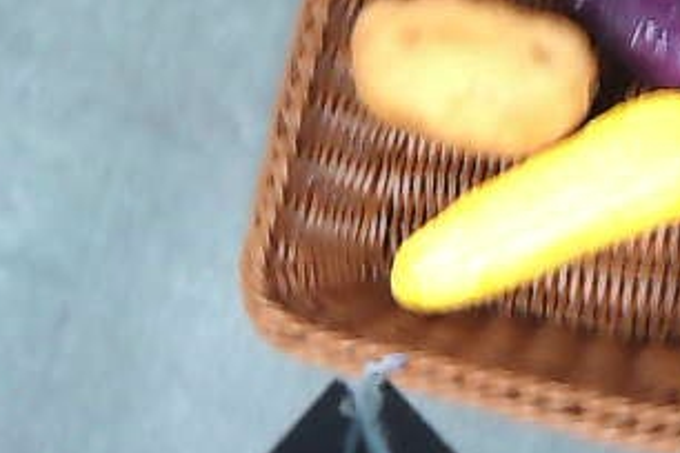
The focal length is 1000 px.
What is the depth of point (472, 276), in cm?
36.3
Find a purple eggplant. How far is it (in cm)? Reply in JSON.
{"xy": [645, 9], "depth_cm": 34.7}
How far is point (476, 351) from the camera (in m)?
0.357
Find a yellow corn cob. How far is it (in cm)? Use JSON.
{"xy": [650, 165], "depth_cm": 33.7}
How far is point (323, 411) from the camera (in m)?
0.114
